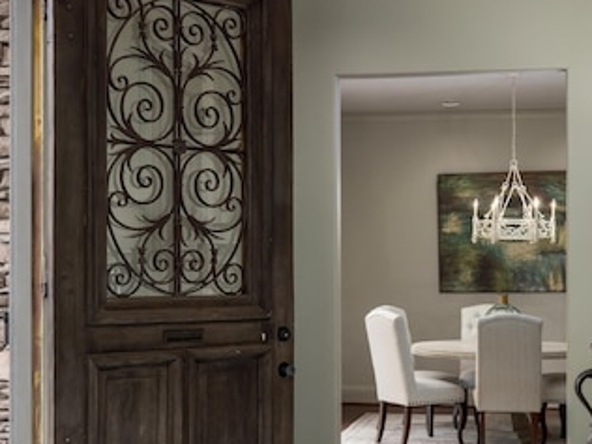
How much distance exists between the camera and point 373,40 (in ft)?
16.7

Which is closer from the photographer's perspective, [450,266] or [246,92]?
[246,92]

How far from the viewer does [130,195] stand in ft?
12.0

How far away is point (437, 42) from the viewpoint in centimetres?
502

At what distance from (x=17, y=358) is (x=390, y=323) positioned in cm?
356

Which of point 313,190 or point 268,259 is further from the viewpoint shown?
point 313,190

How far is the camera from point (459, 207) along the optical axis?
361 inches

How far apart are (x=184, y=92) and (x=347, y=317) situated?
19.0 ft

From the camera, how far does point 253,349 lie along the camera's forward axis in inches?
152

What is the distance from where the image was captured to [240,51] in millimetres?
3954

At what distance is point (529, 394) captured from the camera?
6.42m

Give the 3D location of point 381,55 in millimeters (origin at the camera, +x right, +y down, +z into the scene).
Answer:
(434, -842, 5084)

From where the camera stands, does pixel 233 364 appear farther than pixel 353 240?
No

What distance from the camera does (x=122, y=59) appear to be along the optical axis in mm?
3662

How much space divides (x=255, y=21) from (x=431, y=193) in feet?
18.0

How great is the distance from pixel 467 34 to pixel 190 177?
1.88 metres

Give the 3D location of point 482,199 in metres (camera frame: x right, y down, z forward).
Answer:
(1.72, -0.21, 9.10)

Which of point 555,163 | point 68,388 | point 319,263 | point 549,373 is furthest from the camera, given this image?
point 555,163

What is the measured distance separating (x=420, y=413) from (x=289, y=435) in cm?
506

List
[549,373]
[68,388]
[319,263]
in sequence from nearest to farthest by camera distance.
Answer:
[68,388]
[319,263]
[549,373]

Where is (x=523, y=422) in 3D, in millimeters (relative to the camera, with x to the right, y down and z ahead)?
(1817, 1599, 7782)

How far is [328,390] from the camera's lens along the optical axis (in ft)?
16.6

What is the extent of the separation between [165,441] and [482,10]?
105 inches
